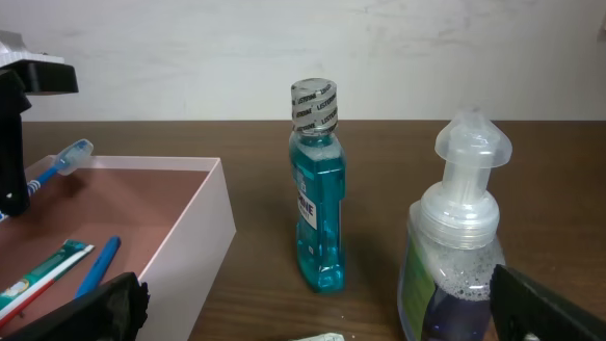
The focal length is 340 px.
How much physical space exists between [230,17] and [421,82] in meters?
0.339

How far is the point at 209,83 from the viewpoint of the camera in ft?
2.049

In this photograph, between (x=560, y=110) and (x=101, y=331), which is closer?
(x=101, y=331)

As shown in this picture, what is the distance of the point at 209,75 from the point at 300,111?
17.47 inches

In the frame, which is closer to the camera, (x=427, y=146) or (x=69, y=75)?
(x=69, y=75)

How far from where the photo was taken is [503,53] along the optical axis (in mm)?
528

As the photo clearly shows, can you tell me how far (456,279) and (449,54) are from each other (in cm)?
46.6

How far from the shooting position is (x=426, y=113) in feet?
1.963

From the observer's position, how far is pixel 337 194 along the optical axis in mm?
239

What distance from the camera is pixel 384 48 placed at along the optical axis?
54.9cm

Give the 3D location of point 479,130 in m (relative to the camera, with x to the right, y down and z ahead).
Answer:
(0.088, -0.020, 0.167)

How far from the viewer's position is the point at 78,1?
577 mm

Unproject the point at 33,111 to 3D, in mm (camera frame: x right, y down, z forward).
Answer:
(-578, -126, 715)

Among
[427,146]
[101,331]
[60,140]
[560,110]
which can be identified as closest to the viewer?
[101,331]

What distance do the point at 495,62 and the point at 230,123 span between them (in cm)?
46.9

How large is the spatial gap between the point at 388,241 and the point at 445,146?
0.192 m

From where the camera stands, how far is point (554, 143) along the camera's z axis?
19.83 inches

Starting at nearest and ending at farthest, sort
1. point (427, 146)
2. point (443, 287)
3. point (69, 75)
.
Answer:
point (443, 287) < point (69, 75) < point (427, 146)

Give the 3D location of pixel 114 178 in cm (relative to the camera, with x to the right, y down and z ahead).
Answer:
(-19.6, 0.8, 35.0)

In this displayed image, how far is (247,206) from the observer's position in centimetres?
41.1

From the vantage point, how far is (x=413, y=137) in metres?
0.546

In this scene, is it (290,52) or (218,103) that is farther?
(218,103)

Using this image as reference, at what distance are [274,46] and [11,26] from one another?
1.638 ft
